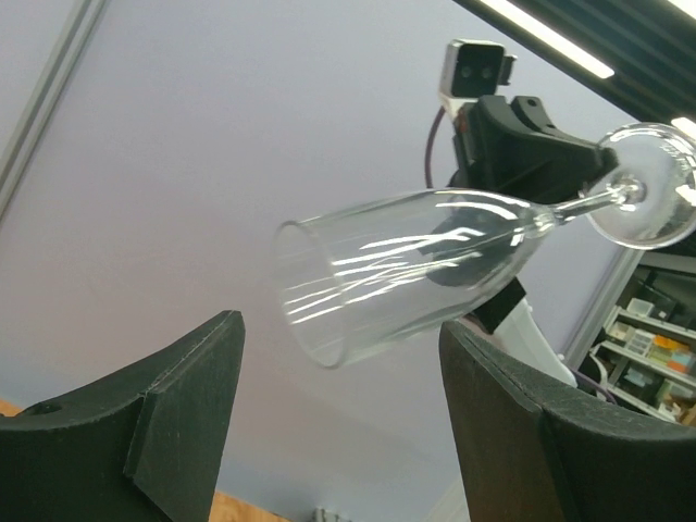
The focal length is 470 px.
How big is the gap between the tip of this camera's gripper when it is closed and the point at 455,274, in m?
0.054

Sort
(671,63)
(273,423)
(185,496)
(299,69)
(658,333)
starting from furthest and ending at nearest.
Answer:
(658,333)
(671,63)
(273,423)
(299,69)
(185,496)

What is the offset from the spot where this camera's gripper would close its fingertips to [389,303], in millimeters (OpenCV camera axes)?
(18, -5, 20)

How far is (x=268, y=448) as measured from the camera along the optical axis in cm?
86.4

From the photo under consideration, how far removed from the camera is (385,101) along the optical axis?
80.5cm

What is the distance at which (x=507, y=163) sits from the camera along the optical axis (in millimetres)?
337

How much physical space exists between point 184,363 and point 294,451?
0.846 meters

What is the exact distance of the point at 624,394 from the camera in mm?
4414

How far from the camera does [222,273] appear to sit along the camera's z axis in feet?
2.668

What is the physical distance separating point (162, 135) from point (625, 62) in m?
2.685

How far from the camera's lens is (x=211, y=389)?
114 millimetres

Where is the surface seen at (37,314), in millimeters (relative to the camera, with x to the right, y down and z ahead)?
(-530, 92, 784)

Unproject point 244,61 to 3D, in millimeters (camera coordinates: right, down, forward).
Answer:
(-171, -328, 770)

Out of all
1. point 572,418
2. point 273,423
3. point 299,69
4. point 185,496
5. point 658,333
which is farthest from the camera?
point 658,333

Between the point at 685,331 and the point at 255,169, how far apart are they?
463.9cm

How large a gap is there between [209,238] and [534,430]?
2.556 feet

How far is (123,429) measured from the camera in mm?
69

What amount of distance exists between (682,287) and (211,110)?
17.073 feet

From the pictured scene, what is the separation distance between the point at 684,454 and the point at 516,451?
40mm

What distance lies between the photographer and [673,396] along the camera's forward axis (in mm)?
4044

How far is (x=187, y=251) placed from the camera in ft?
2.629

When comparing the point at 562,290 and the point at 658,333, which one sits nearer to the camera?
the point at 562,290

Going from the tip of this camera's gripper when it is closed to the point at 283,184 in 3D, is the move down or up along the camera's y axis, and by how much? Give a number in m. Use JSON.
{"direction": "up", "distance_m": 0.151}

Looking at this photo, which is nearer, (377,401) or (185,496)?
(185,496)

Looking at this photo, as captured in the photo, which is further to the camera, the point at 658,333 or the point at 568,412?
the point at 658,333

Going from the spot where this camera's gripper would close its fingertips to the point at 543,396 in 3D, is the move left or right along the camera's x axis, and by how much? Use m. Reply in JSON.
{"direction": "right", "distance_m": 0.038}

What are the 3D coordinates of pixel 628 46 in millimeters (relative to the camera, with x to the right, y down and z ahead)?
(1439, -1104, 2420)
